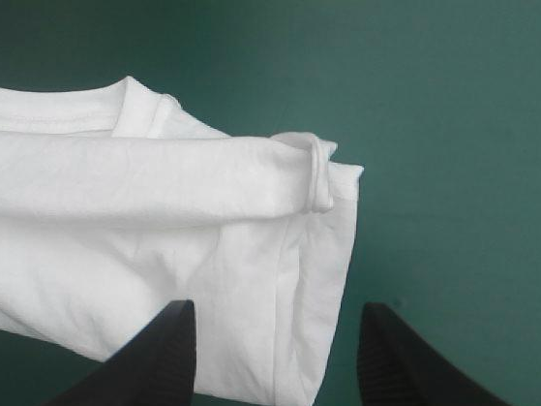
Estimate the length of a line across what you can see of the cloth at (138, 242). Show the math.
Real span ≈ 14.5 cm
Edges: (101, 360), (181, 107)
Span in the image = √((181 - 101)² + (360 - 107)²) = 265 px
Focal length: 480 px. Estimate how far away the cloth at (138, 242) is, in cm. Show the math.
Distance from the camera = focal length × real span / span in the image = 480 × 14.5 / 265 = 26.3 cm
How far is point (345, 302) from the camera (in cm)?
25.4
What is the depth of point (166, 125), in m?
0.247
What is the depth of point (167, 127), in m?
0.247
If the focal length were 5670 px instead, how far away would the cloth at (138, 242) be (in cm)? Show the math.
Distance from the camera = focal length × real span / span in the image = 5670 × 14.5 / 265 = 310.2 cm
